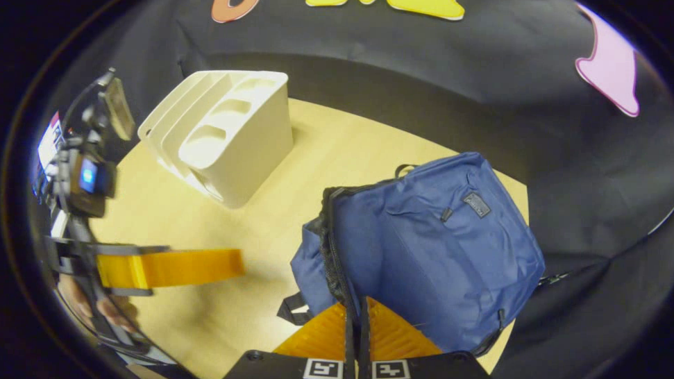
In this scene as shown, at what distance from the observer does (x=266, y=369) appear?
2.10 inches

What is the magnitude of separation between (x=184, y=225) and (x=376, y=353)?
46.0cm

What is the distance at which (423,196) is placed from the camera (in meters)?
0.322

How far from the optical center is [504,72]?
261 mm

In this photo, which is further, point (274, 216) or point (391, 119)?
point (391, 119)

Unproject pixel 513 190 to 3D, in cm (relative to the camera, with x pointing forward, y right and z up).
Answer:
(41.7, 40.6, 1.4)

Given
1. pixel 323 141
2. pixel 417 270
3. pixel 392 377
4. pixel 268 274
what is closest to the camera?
pixel 392 377

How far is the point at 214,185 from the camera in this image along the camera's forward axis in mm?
322

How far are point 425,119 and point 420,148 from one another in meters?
0.081

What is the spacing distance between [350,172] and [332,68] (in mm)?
287

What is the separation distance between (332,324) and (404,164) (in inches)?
16.51

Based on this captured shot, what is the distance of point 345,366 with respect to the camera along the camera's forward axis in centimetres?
5.9

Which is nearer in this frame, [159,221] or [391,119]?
[159,221]

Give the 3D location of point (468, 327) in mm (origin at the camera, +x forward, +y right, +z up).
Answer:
(207, 170, -198)

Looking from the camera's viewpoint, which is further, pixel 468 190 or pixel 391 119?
pixel 391 119

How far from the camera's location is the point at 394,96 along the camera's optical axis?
45.5cm

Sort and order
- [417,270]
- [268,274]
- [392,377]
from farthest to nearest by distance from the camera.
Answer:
[268,274]
[417,270]
[392,377]

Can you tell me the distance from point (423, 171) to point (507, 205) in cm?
15.5

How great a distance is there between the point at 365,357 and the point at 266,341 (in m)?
0.302

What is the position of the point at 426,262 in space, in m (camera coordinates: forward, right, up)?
(0.268, 0.117, -0.105)

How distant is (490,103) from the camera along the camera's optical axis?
32.9 centimetres

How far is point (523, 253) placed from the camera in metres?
0.249

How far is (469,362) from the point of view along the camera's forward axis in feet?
0.160
